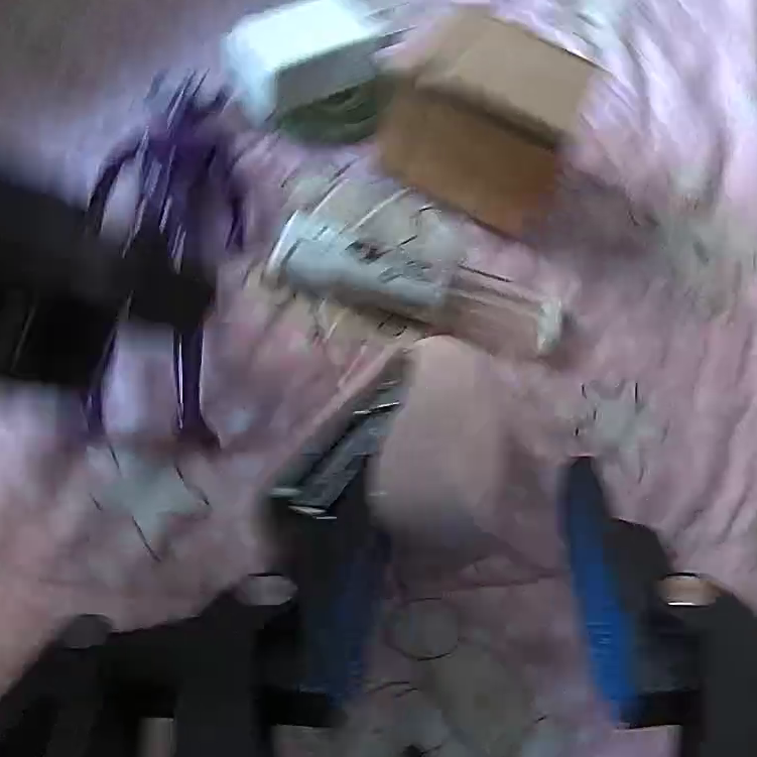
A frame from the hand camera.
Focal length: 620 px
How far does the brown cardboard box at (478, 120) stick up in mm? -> 44 millimetres
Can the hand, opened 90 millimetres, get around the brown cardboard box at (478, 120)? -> yes
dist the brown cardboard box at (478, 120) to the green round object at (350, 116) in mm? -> 53 millimetres
